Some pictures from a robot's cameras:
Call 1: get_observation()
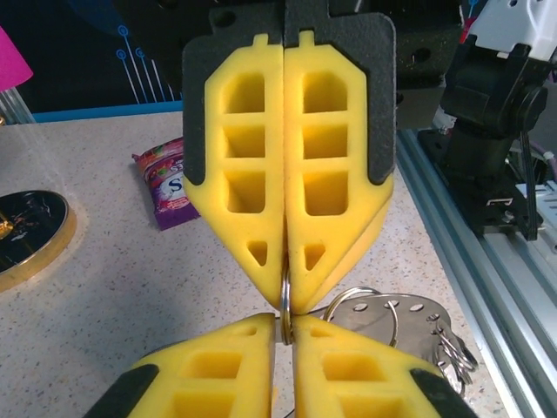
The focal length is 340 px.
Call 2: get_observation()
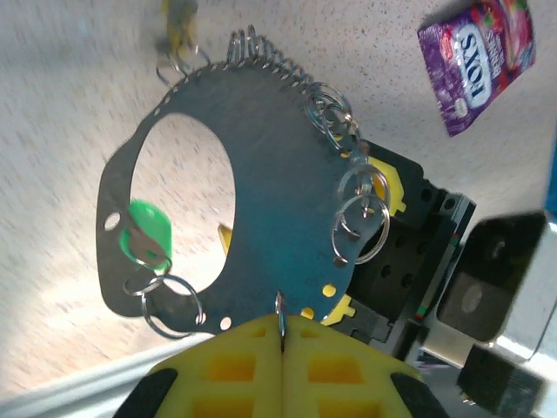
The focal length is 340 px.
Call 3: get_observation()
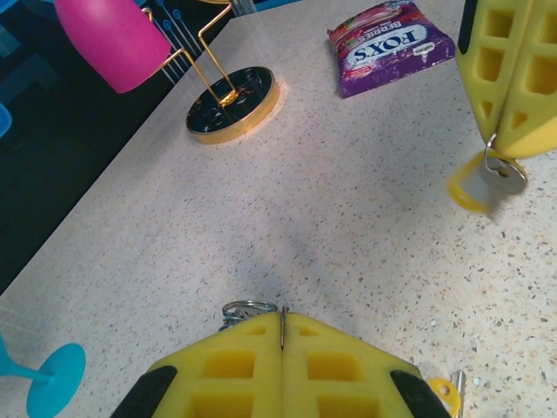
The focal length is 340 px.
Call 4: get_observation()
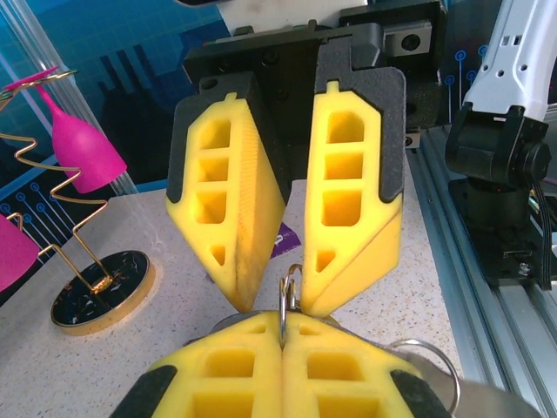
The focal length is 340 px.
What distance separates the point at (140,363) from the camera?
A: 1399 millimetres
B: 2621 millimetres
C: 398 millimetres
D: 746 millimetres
C
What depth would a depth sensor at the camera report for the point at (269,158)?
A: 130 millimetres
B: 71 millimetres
A
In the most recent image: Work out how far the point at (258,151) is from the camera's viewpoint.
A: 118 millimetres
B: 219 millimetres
A
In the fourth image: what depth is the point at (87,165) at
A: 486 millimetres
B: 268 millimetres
A
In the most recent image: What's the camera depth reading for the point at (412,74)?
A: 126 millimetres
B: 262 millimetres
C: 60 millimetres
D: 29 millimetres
A
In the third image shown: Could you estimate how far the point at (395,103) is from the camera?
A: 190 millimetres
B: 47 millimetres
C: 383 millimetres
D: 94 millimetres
C
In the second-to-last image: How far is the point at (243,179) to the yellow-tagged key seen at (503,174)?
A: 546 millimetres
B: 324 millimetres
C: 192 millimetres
B
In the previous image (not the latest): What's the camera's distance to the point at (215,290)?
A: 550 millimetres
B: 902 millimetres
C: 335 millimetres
C
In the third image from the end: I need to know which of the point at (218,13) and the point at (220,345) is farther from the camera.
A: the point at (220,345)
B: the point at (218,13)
B
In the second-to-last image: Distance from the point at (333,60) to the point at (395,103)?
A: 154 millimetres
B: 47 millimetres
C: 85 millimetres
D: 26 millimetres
A
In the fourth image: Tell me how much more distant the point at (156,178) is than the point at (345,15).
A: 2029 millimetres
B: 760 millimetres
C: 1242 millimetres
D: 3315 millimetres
B
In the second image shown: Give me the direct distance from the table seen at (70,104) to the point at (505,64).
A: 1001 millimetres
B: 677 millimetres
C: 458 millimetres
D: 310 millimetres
C
